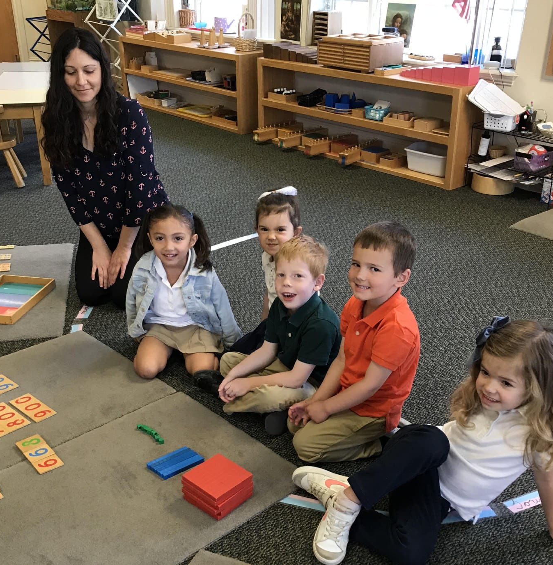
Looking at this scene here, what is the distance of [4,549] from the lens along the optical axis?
4.83 feet

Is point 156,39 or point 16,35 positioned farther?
point 16,35

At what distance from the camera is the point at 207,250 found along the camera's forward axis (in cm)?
221

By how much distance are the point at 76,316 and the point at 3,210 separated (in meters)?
1.45

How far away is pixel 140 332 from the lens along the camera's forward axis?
223 cm

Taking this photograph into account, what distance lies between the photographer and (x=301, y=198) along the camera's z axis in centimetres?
383

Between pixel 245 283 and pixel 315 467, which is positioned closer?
pixel 315 467

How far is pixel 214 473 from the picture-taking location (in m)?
1.61

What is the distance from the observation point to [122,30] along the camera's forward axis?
6.62 meters

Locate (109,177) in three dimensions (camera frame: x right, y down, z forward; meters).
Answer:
(-0.66, -0.42, 2.58)

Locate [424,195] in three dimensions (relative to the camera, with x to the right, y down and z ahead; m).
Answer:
(0.88, -0.52, 3.86)

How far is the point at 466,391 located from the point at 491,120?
2618 mm

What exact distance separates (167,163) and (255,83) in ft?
3.66

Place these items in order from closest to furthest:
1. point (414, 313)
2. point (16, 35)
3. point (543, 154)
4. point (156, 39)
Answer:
point (414, 313) < point (543, 154) < point (156, 39) < point (16, 35)

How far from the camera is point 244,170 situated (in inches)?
172

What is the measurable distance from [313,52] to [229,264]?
2286 mm

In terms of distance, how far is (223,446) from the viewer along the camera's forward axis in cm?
182

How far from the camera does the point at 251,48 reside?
5099 mm

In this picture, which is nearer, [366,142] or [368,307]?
[368,307]

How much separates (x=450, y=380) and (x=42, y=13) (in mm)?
7677

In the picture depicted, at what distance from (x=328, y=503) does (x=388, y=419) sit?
347mm

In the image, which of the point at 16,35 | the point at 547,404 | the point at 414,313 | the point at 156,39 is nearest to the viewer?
the point at 547,404

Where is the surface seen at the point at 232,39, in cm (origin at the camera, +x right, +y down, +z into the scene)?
(-37, -207, 554)
